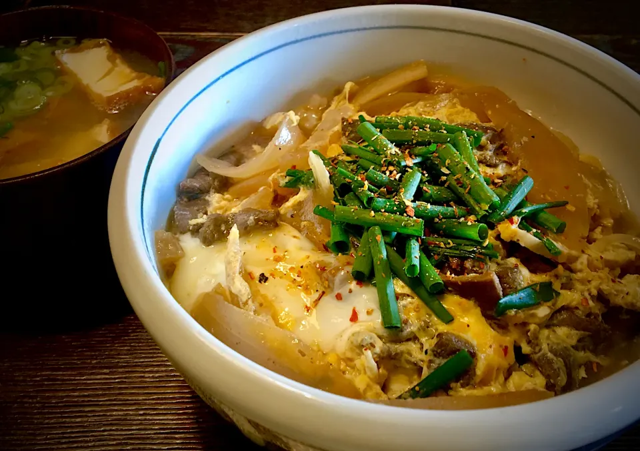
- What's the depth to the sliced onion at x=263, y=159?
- 24.2 centimeters
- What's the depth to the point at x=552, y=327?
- 20.0 centimeters
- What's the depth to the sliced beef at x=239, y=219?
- 22.3 centimeters
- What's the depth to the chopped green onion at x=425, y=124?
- 23.6 centimeters
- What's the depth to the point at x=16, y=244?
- 21.9 centimeters
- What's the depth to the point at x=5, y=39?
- 28.3 centimeters
